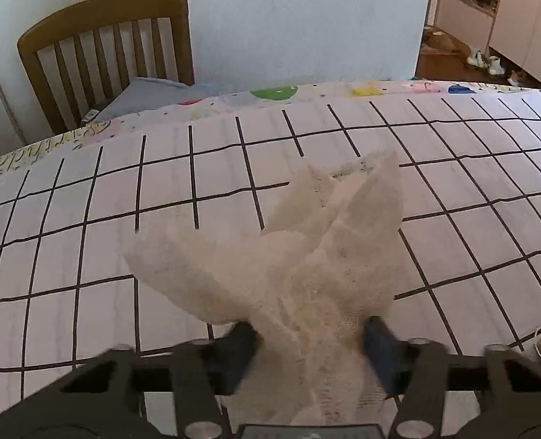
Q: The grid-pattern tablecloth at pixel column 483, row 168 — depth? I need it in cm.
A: 24 centimetres
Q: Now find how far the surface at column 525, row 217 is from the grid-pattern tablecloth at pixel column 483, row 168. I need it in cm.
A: 5 centimetres
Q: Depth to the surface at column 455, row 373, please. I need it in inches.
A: 3 inches
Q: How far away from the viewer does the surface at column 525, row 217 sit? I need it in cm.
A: 20 centimetres
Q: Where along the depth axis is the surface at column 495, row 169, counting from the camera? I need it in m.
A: 0.23 metres
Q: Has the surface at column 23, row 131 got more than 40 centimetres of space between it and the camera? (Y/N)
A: Y
